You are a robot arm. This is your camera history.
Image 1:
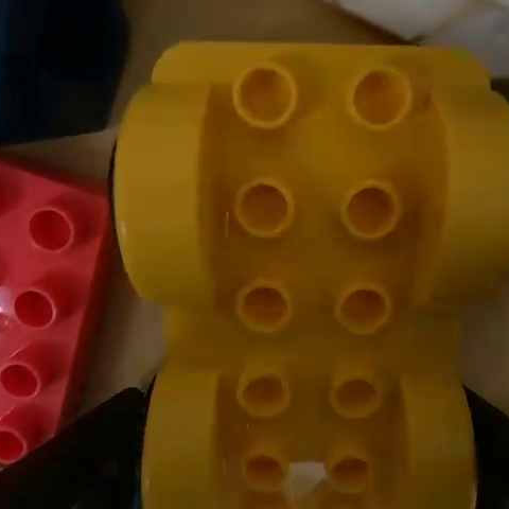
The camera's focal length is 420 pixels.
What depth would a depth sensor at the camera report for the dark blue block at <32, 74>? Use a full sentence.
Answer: The z-distance from the camera to the dark blue block at <32, 74> is 5.7 cm.
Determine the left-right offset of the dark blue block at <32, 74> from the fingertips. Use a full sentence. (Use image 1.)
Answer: The left-right offset of the dark blue block at <32, 74> with respect to the end effector is 3.7 cm to the left.
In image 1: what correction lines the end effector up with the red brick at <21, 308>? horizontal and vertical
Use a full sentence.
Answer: Centering the claw on the red brick at <21, 308> means moving it 5.3 cm to the left and 2.9 cm up.
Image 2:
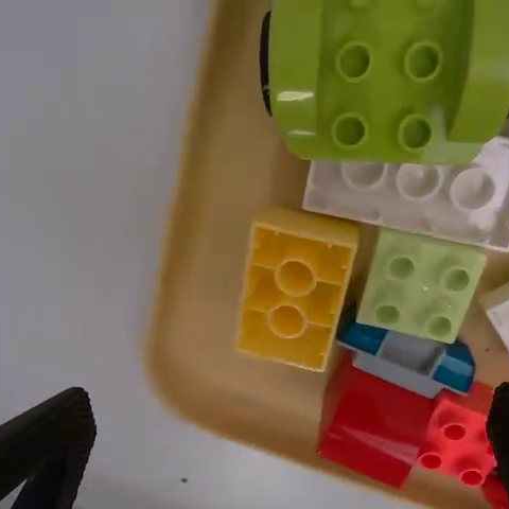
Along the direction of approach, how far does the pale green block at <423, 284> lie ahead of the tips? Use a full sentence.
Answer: The forward offset of the pale green block at <423, 284> from the gripper's fingertips along the tool axis is 4.9 cm.
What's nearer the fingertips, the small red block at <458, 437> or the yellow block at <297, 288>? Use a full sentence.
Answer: Out of the small red block at <458, 437> and the yellow block at <297, 288>, the TCP is closer to the yellow block.
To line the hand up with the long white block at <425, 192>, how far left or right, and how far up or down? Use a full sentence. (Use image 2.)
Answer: Getting the TCP in line with the long white block at <425, 192> takes 4.2 cm to the right and 3.4 cm up.
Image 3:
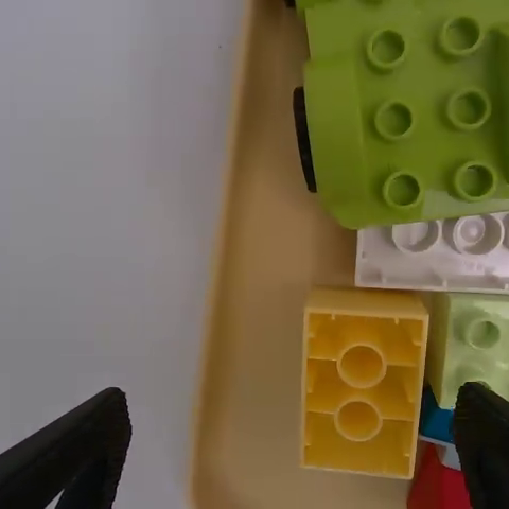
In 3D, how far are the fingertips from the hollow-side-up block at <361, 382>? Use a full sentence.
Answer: From the fingertips, the distance to the hollow-side-up block at <361, 382> comes to 3.0 cm.
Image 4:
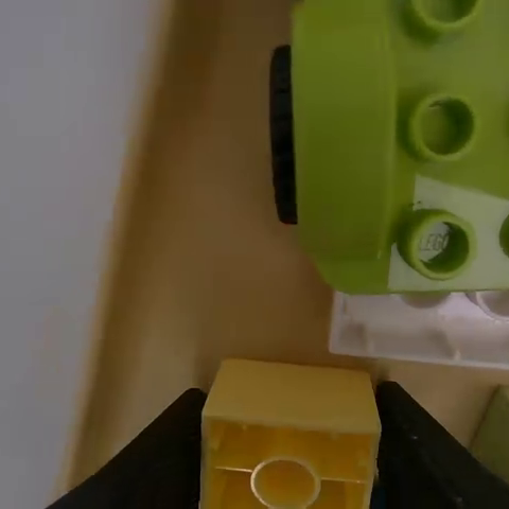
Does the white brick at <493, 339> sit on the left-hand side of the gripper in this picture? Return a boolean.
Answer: false
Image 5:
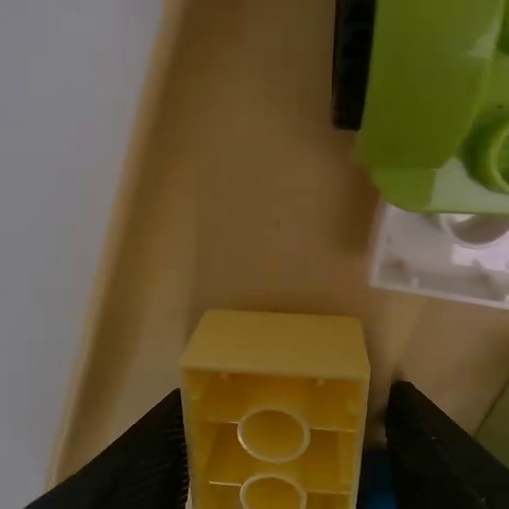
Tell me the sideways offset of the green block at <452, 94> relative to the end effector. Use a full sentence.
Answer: For the fingers to line up with the green block at <452, 94>, the hand should shift 2.0 cm to the right.
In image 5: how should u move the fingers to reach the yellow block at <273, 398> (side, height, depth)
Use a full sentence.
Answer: Using the gripper's own axes, the move from the fingertips to the yellow block at <273, 398> is 0.4 cm to the left, 1.8 cm up and 1.4 cm back.
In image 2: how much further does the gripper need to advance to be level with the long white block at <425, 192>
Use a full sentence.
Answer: The fingertips would draw level with the long white block at <425, 192> after a forward move of 5.6 cm.
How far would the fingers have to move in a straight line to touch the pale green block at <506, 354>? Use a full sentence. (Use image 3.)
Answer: The gap from the gripper tips to the pale green block at <506, 354> is around 6.5 cm.
